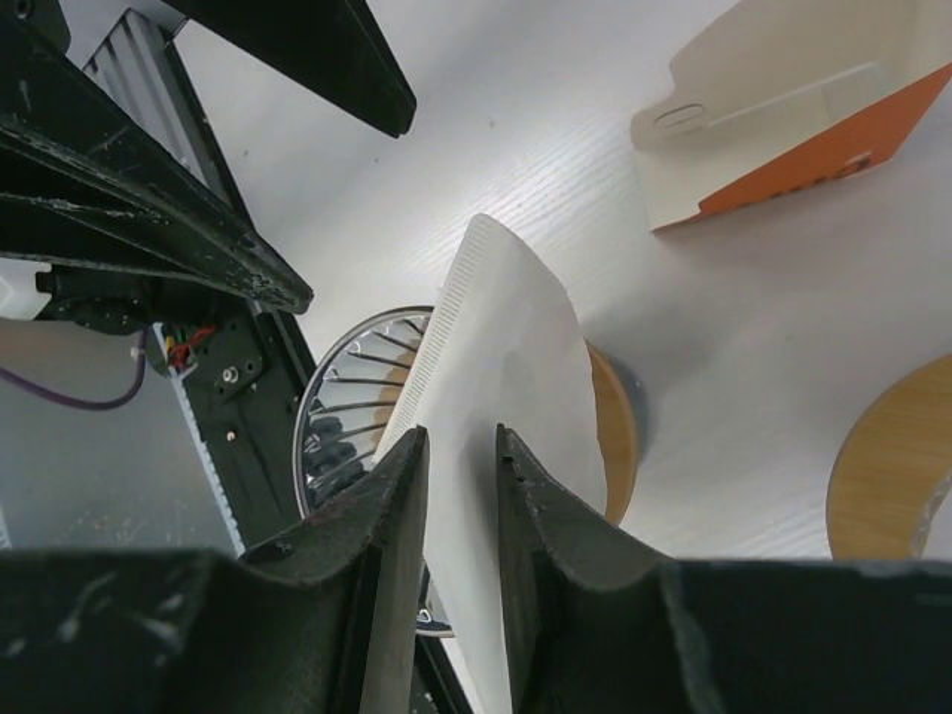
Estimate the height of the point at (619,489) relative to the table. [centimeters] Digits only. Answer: 13.8
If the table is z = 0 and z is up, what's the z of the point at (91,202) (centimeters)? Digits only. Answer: 29.2
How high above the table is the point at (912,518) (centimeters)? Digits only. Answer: 14.4
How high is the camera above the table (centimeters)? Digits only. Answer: 36.0
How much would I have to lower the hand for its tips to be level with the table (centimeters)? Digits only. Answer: 22.9
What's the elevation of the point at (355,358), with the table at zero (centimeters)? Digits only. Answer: 18.9
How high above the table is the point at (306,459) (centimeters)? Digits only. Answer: 19.2
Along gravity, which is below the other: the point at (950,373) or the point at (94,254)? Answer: point at (950,373)
